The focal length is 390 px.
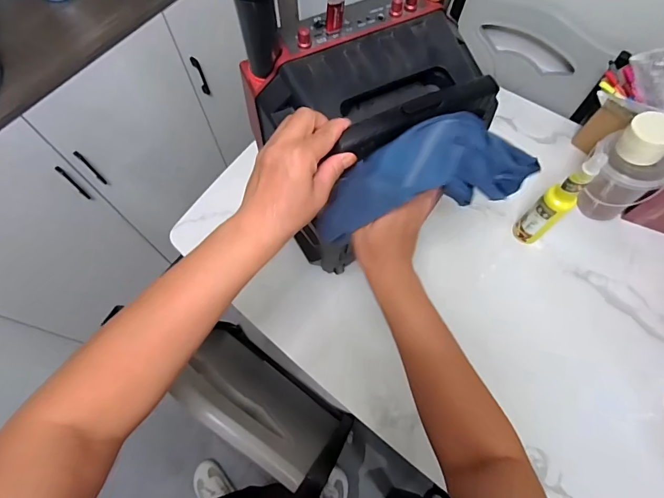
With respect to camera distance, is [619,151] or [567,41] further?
[567,41]

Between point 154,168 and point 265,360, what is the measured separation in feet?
2.066

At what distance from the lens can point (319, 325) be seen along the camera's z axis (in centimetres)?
81.8

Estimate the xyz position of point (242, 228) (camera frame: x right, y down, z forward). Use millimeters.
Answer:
(-76, -17, 333)

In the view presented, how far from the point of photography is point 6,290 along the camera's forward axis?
0.978 m

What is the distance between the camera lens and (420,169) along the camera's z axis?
381 millimetres

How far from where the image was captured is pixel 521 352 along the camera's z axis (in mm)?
809

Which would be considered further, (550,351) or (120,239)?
(120,239)

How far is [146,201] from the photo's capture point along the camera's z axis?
1137mm

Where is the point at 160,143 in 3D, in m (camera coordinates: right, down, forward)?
(-0.478, -0.293, 1.087)

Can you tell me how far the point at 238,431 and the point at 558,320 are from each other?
63.2 cm

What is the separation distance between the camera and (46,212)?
0.940 m

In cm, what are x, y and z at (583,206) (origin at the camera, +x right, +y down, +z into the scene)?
(51.1, -8.6, 79.7)

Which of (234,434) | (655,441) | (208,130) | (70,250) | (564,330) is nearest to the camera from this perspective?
(234,434)

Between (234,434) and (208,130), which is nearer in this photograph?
(234,434)

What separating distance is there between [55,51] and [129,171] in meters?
0.314

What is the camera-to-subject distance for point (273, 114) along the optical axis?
0.419 metres

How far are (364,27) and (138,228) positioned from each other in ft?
3.159

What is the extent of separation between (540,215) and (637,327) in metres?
0.251

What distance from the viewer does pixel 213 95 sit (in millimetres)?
1127

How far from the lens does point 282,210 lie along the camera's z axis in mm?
330

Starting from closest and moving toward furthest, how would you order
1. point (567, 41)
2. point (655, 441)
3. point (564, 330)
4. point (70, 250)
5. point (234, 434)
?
point (234, 434) → point (655, 441) → point (564, 330) → point (567, 41) → point (70, 250)

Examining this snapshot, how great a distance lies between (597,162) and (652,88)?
0.327 meters
